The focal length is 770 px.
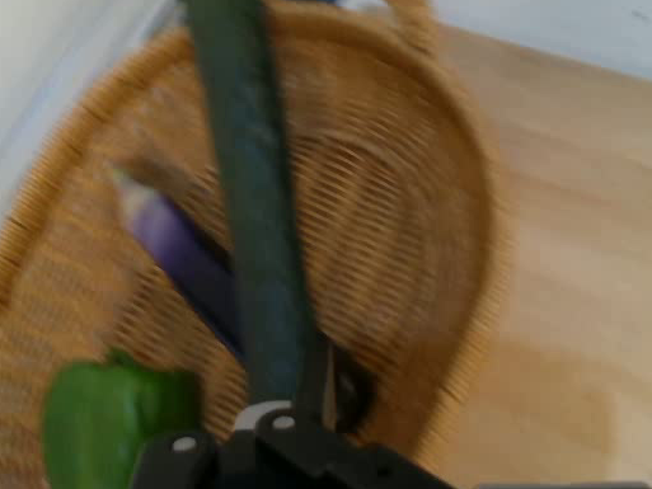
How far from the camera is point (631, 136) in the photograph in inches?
16.13

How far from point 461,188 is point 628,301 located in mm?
103

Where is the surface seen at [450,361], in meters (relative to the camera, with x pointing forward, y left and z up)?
(0.357, -0.058, -0.054)

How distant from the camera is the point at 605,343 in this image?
389mm

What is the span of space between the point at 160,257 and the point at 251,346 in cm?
8.5

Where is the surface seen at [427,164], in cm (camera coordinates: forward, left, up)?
(42.3, -5.6, 4.5)

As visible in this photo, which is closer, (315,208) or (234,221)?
(234,221)

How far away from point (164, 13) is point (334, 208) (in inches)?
8.37

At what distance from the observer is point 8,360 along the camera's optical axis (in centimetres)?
43.3

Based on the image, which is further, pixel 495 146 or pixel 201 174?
pixel 201 174

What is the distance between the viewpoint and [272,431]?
0.423 ft

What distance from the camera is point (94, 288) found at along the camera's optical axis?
45.6 centimetres

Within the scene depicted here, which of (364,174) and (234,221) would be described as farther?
(364,174)

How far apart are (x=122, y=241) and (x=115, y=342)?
0.196 ft

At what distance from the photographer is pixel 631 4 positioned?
437mm

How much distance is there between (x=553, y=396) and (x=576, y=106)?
0.160 meters

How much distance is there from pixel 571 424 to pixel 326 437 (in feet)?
0.961

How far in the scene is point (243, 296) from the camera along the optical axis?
0.376 meters

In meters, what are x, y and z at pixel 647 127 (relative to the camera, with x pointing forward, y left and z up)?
(0.408, -0.173, 0.063)

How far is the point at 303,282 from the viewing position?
0.379 metres

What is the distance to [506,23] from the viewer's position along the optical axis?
46.0 cm
